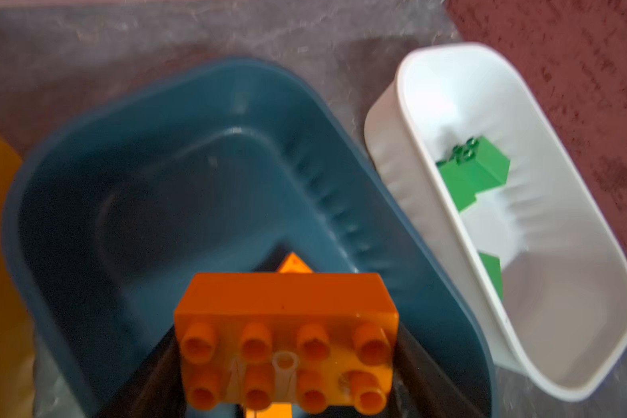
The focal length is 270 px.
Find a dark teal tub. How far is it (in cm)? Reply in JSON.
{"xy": [216, 172], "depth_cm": 19.8}
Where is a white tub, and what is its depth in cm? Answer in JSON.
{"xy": [560, 329], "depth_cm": 22.2}
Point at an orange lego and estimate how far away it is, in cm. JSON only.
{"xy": [283, 337], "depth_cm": 6.9}
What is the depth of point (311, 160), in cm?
19.6
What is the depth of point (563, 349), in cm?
20.2
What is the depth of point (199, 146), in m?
0.196
